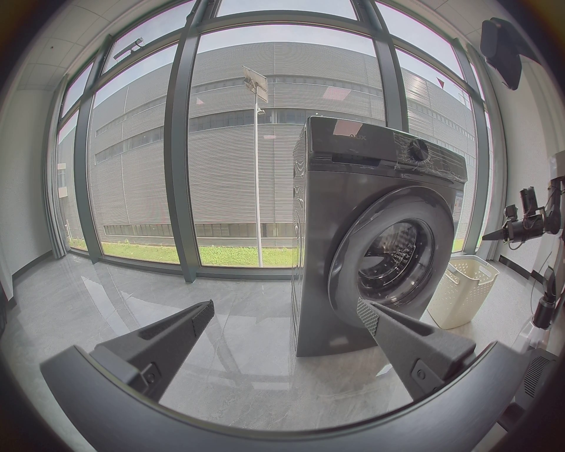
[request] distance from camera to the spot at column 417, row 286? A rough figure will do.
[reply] 42 cm.
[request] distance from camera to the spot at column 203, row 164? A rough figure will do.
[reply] 92 cm.
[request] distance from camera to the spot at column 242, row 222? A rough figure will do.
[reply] 103 cm.
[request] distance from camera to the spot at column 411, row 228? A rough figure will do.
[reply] 40 cm.
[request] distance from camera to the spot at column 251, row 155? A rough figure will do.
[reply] 91 cm.
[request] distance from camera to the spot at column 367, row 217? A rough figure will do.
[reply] 32 cm.
